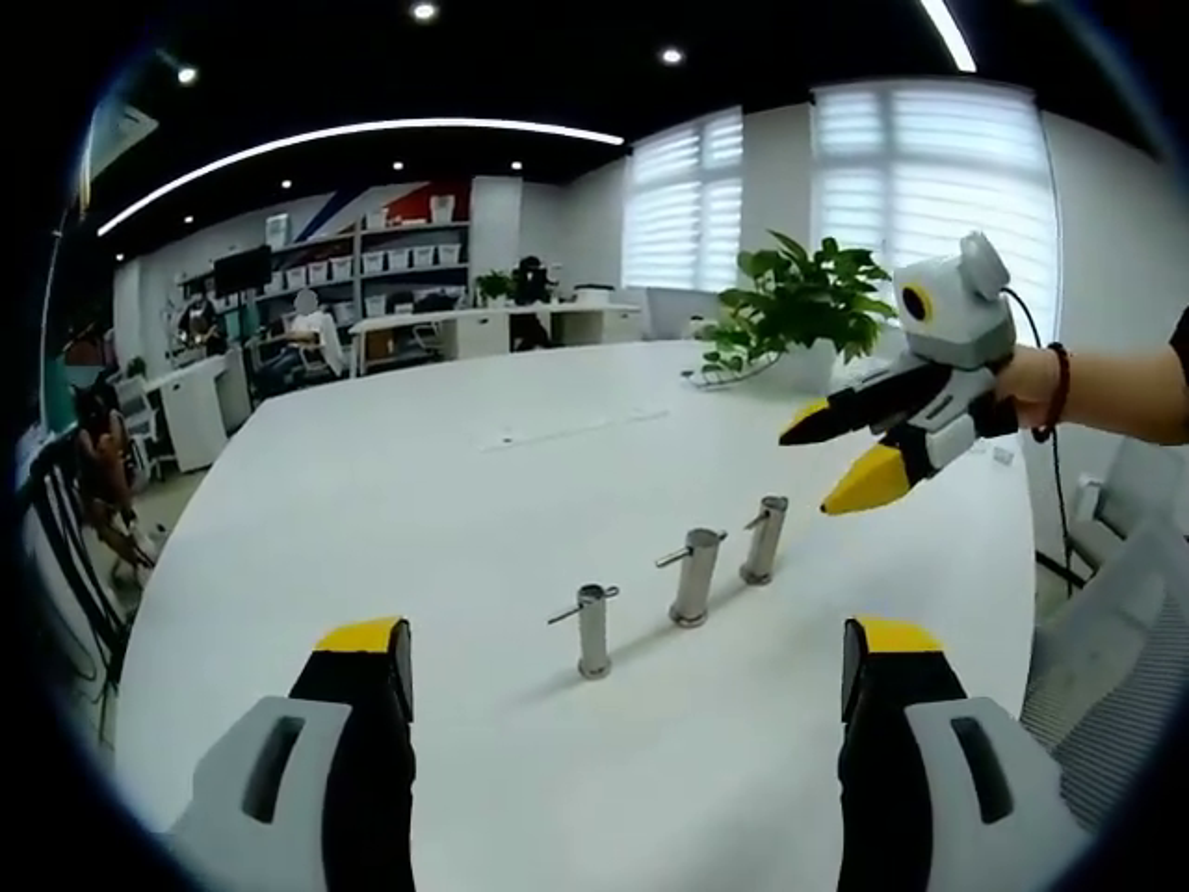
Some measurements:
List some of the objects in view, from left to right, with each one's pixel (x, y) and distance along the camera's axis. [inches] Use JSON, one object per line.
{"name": "white storage bin", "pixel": [318, 272], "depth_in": 135.5}
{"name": "white storage bin", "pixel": [340, 268], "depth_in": 141.4}
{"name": "white storage bin", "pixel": [372, 262], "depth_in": 149.0}
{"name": "white storage bin", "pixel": [441, 207], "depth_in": 158.3}
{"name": "white desk", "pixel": [467, 333], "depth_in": 105.0}
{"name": "green potted plant", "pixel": [493, 287], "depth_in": 123.0}
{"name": "white window blind", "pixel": [682, 214], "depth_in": 131.0}
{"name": "green potted plant", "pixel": [799, 309], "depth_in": 28.1}

